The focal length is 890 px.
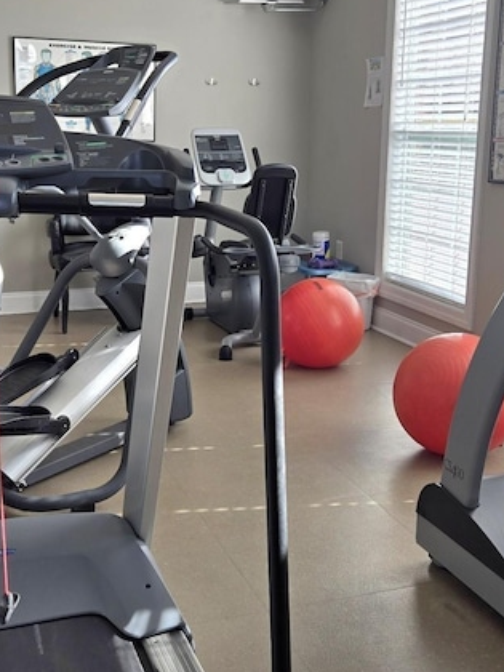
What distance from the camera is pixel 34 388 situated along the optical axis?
11.1 ft

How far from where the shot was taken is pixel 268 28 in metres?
6.37

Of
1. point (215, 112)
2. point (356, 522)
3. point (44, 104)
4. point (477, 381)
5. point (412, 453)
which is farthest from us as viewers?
point (215, 112)

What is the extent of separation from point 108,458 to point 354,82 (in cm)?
350

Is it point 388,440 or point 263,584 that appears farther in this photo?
point 388,440

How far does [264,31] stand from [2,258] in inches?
96.7

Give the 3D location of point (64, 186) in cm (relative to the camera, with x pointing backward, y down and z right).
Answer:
(-149, -25, -32)

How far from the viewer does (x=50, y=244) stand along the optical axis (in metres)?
5.98

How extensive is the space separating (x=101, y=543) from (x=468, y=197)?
3357mm

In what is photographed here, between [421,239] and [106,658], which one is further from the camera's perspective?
[421,239]

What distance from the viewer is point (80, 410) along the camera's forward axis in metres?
3.17

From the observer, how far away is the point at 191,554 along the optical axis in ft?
9.04

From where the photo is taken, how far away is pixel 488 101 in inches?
178

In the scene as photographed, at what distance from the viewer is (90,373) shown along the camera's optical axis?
3282mm

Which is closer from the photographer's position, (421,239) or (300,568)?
(300,568)

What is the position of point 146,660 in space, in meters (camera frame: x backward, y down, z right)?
(-1.81, 0.65, -0.21)

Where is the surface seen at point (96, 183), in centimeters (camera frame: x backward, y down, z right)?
(-153, -26, -27)

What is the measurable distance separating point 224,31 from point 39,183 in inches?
204

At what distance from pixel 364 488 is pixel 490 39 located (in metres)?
2.48

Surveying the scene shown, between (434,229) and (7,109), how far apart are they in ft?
12.9

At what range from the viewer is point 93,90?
3.01m

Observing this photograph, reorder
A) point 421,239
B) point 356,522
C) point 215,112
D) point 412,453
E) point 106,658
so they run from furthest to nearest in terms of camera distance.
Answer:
point 215,112 → point 421,239 → point 412,453 → point 356,522 → point 106,658

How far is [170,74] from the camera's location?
6213 mm
